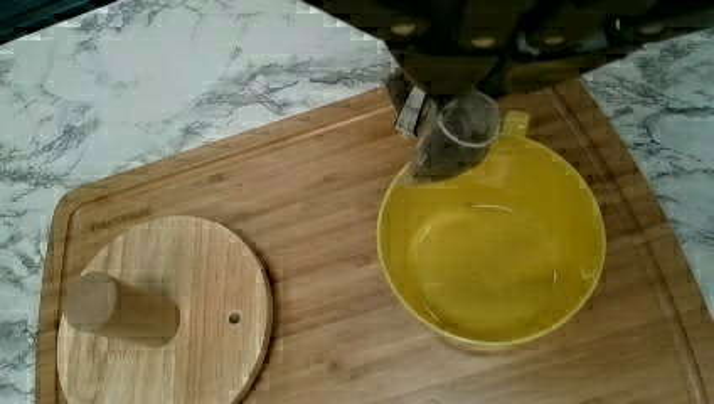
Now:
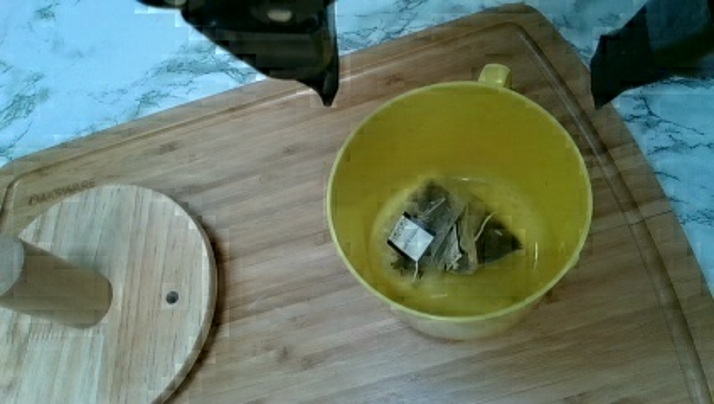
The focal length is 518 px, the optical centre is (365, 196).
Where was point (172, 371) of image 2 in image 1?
[238, 384]
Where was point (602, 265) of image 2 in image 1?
[612, 283]
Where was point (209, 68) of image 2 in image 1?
[247, 100]
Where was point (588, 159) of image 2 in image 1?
[597, 187]
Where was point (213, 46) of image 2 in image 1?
[251, 78]
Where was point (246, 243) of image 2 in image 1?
[294, 265]
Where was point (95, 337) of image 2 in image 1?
[167, 355]
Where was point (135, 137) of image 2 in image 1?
[185, 168]
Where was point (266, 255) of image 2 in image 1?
[312, 276]
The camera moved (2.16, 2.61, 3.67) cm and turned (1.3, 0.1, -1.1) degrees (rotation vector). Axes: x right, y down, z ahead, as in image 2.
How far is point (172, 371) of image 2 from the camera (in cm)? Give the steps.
In image 1: (238, 384)
Lens distortion: small
With the camera's turn undone = (238, 384) rotated by (-1.3, -0.1, 1.1) degrees = (232, 395)
Shift in x = 232 − 172 = 60 px
Pixels from centre = 232 − 365 = -133 px
Depth = (focal length × move right − pixels from centre × move ahead) ÷ shift = (518 × 2.16 − (-133) × 3.67) ÷ 60 = (1118.88 − (-488.11)) ÷ 60 = 1606.99 ÷ 60 = 26.8 cm
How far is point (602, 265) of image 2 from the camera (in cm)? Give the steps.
In image 1: (612, 283)
Lens distortion: small
With the camera's turn undone = (612, 283) rotated by (-1.3, -0.1, 1.1) degrees = (610, 300)
Shift in y = 300 − 265 = 35 px
Pixels from centre = 300 − 196 = 104 px
Depth = (focal length × move down − pixels from centre × move ahead) ÷ shift = (518 × 2.61 − 104 × 3.67) ÷ 35 = (1351.98 − 381.68) ÷ 35 = 970.3 ÷ 35 = 27.7 cm
